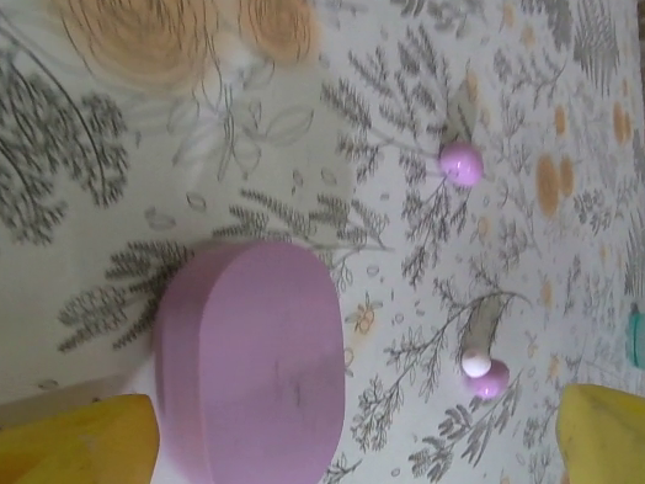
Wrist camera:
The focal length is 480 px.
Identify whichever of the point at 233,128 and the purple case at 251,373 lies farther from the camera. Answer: point at 233,128
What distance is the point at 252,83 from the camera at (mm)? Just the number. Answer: 131
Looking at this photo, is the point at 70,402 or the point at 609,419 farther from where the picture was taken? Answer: point at 70,402
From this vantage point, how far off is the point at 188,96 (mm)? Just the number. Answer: 118
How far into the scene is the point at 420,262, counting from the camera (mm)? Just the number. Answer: 188
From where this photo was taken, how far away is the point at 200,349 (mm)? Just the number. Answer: 91
